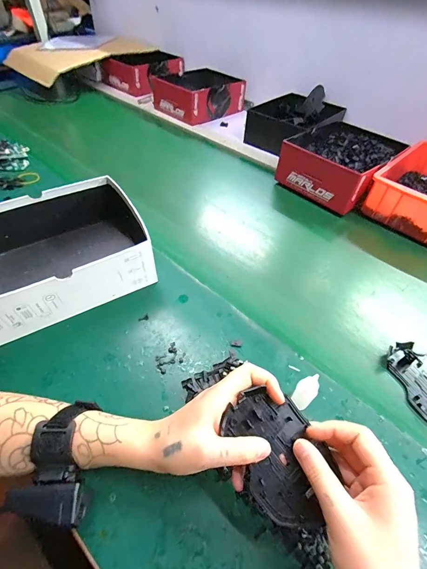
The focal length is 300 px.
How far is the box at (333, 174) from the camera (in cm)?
67.3
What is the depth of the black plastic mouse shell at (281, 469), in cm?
25.8
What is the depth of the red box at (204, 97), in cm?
96.3
